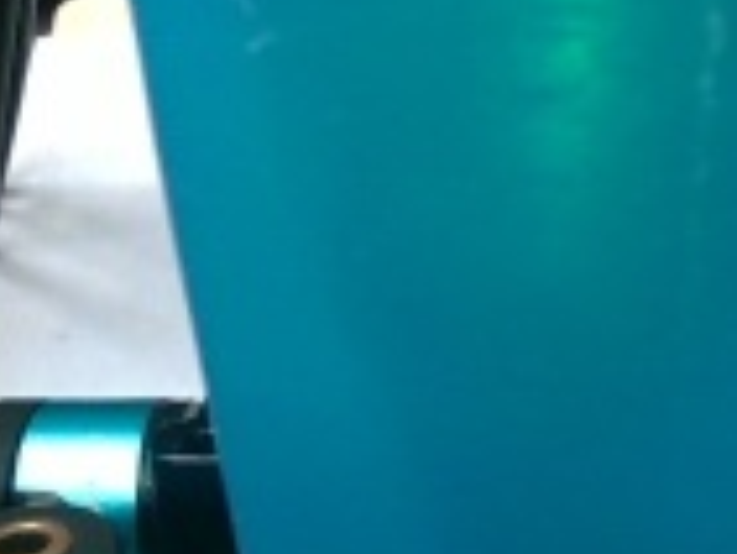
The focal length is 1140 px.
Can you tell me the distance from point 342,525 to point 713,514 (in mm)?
20

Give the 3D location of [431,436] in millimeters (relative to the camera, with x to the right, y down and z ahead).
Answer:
(3, 8, 57)

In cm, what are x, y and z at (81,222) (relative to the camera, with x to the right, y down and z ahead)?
(-8.7, -1.7, 35.5)

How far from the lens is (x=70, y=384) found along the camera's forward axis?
29.8cm

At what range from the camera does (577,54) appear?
45 millimetres

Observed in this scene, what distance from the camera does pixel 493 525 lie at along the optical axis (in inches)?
2.32

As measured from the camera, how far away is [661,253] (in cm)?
4.9

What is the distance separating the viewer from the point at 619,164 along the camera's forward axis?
0.155 ft

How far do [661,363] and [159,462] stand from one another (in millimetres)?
45

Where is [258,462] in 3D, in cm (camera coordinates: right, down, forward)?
(-0.6, 1.0, 6.5)

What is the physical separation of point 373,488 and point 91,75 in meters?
0.395

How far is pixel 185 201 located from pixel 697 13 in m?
0.027

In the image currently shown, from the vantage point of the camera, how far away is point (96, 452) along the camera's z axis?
0.087m

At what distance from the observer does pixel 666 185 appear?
0.156ft

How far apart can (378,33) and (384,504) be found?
0.086 ft

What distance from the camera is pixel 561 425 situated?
0.055m

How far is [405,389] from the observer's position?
5.6cm

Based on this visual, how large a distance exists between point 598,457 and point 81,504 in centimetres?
4.5
